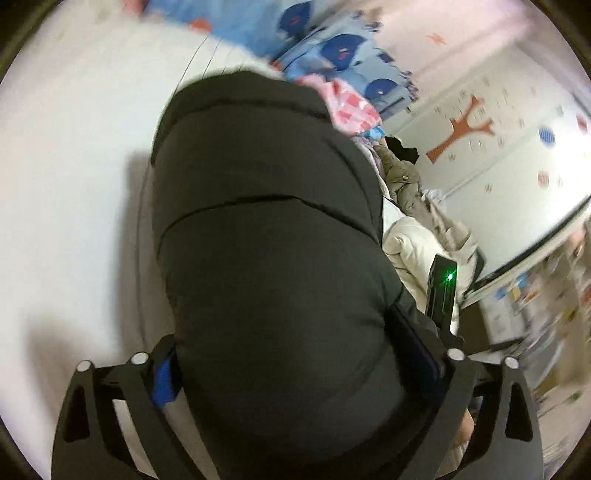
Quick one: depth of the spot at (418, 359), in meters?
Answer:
0.074 m
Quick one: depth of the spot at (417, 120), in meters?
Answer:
1.322 m
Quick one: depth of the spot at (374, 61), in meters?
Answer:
0.807 m
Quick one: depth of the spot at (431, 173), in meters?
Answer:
1.306 m
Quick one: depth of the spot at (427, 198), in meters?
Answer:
1.060 m
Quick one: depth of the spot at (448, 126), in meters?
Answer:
1.164 m
